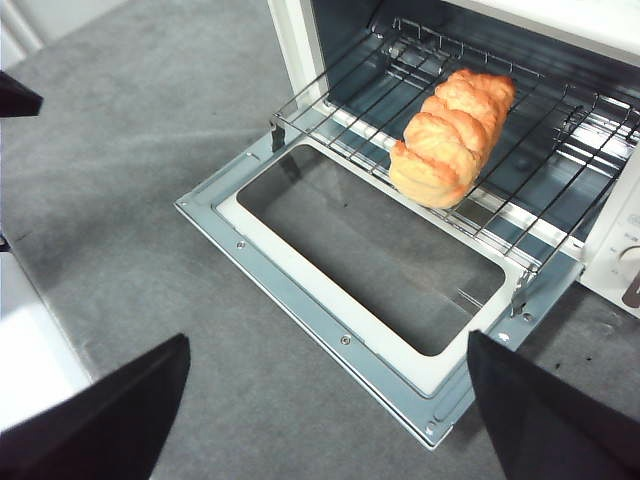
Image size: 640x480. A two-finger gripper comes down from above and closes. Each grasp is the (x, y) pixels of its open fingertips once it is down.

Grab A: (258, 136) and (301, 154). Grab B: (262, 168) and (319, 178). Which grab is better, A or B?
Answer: A

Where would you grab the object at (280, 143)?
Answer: [[260, 134], [298, 156]]

